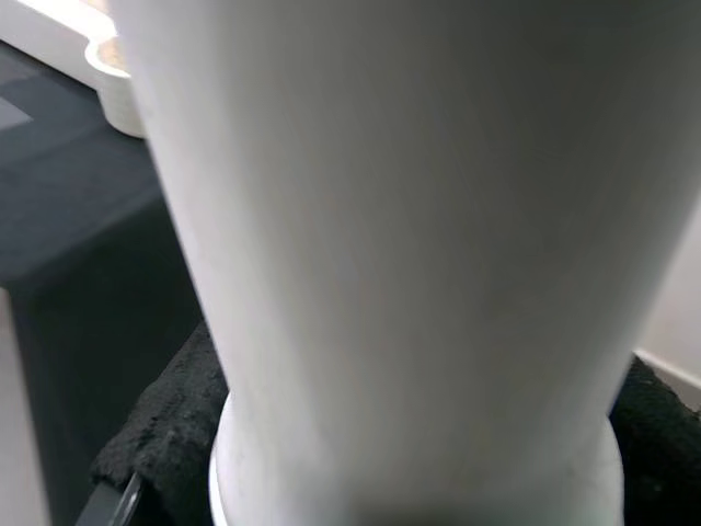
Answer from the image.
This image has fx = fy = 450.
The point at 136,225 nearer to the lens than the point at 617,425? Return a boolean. false
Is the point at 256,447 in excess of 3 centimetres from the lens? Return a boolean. true
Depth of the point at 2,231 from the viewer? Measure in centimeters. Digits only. 19.6
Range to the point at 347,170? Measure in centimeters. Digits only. 4.8
